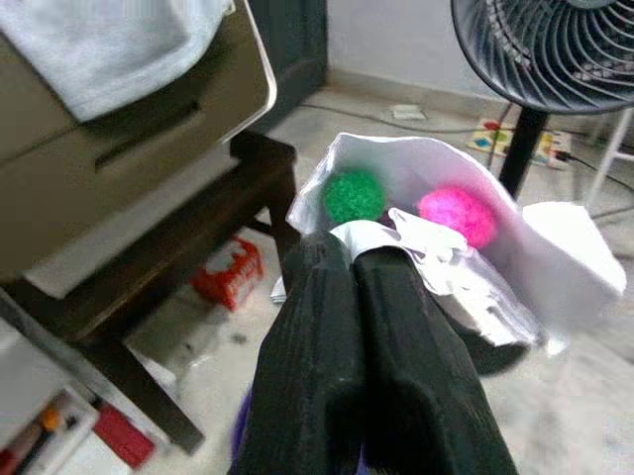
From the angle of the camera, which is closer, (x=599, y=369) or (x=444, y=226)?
(x=444, y=226)

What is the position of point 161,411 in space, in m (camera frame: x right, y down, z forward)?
(-0.231, 0.263, 0.605)

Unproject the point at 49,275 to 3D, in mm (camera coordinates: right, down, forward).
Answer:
(-275, 41, 417)

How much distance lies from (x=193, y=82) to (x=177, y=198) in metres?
0.169

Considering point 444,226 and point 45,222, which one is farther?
point 45,222

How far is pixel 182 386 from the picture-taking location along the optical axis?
32.05 inches

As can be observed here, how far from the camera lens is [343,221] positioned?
0.108 meters

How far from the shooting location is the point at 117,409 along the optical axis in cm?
75.0

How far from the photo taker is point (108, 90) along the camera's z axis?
0.319 meters

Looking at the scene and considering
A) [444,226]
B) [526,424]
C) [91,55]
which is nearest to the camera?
[444,226]

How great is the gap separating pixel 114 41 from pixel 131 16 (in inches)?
0.92

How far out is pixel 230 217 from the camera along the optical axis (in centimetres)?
54.2

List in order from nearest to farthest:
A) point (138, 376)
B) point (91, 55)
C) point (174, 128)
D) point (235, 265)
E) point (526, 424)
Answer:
point (91, 55) → point (174, 128) → point (138, 376) → point (526, 424) → point (235, 265)

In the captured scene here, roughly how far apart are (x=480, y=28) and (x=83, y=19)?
14.43 inches

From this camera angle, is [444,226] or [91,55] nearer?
[444,226]

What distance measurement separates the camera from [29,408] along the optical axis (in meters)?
0.621

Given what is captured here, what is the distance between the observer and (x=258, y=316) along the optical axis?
914 millimetres

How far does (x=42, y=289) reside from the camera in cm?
42.9

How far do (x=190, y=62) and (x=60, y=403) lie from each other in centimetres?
62.7

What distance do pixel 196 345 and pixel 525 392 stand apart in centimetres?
66.5

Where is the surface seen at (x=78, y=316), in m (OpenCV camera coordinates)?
(-0.248, 0.085, 0.423)

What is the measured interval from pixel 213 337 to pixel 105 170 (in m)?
0.596

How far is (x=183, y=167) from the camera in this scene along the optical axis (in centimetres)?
41.8
